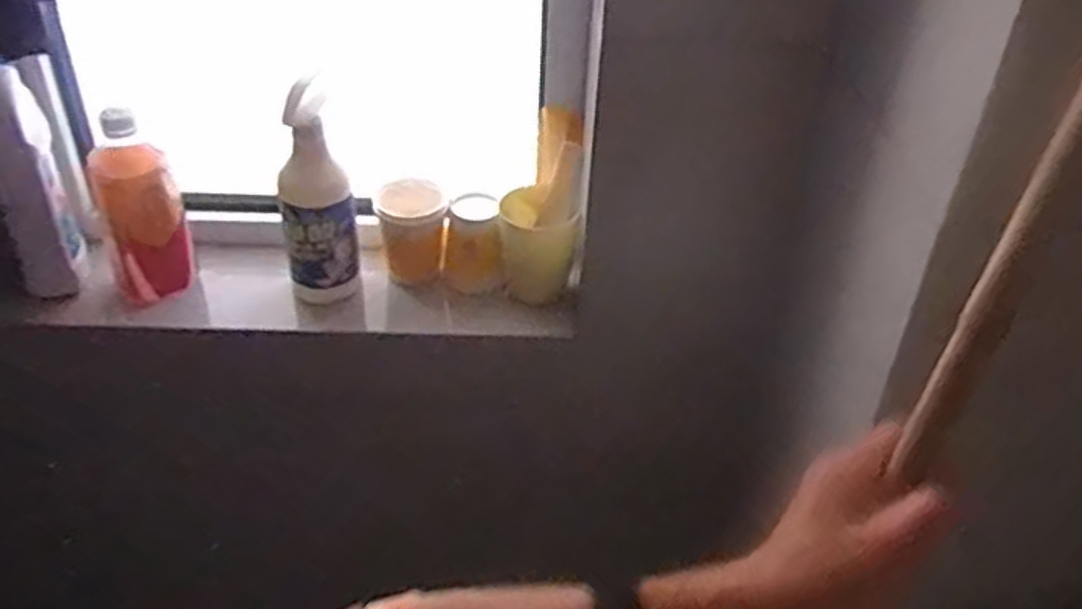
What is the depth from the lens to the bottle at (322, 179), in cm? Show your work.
Opposite edges: (296, 79), (335, 302)
Actual size across the line of sight ≈ 18.9 cm
Apparent size = √((335 - 296)² + (302 - 79)²) = 226 px
Focal length ≈ 880 px
Depth = focal length × actual size / apparent size = 880 × 18.9 / 226 = 73.6 cm
